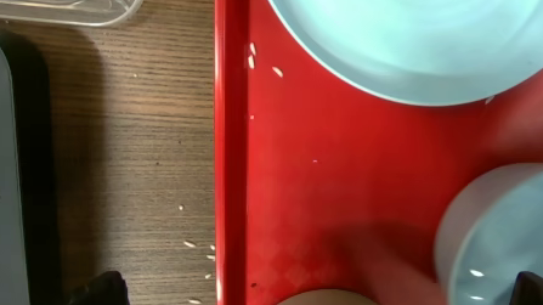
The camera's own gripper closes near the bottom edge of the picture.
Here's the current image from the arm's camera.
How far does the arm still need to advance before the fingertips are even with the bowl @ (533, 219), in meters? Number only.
0.123
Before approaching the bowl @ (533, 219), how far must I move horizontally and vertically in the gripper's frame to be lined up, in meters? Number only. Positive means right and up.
0.127, -0.066
